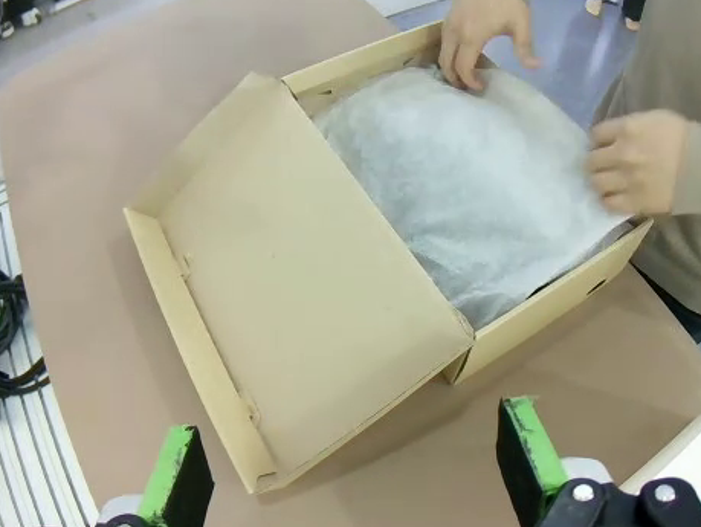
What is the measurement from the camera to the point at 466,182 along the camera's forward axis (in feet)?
1.483

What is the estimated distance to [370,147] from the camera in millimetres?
503

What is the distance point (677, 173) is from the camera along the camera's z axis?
0.355 m

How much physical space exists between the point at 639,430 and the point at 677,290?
0.697 ft

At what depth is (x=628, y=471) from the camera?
1.356 feet

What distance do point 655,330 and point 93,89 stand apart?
2.715 ft

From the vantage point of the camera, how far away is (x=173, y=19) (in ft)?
2.742

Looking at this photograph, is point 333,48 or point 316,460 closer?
point 316,460

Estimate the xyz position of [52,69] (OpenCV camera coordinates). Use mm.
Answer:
(-523, -337, 841)

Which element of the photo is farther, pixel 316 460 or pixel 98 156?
pixel 98 156

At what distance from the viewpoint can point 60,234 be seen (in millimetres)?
642

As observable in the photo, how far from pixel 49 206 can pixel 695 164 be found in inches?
28.69

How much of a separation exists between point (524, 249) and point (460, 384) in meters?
0.136

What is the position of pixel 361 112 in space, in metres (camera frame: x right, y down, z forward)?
(0.010, -0.142, 0.512)

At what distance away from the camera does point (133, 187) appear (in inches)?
25.89

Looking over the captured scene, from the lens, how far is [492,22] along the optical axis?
46.3cm

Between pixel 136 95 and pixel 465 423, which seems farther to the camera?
pixel 136 95

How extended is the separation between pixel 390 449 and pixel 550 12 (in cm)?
199.1

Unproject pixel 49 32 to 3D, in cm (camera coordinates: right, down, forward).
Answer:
(-141.2, -107.1, 219.3)

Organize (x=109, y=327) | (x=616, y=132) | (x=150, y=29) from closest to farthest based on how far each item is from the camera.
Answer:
1. (x=616, y=132)
2. (x=109, y=327)
3. (x=150, y=29)

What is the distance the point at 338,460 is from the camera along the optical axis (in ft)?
1.528

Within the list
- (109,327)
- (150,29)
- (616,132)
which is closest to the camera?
(616,132)

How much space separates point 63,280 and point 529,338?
52.1 cm
